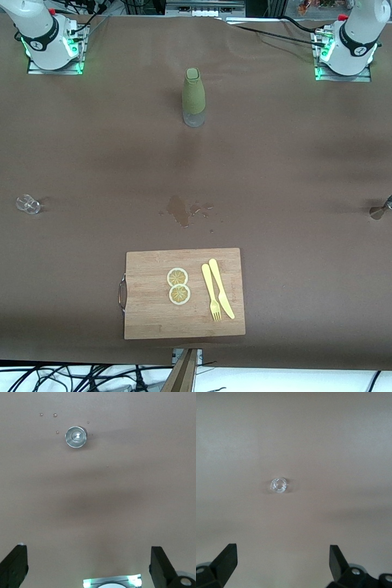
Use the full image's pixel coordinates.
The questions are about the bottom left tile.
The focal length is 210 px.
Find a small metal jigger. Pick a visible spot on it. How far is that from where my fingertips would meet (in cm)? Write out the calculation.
Where the fingertips would meet: pixel (90, 549), depth ≈ 16.4 cm
Small metal jigger: pixel (74, 438), depth ≈ 47.4 cm
Forward = object depth - fingertip depth = 47.4 - 16.4 = 31.0 cm
Right of the fingertips ≈ -5.5 cm
Down from the fingertips ≈ -13.5 cm
Straight-line distance = √(forward² + right² + down²) = √(31.0² + (-5.5)² + (-13.5)²) = 34.3 cm
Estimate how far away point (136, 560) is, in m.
0.686
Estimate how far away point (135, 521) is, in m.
0.654
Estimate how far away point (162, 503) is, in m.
0.644
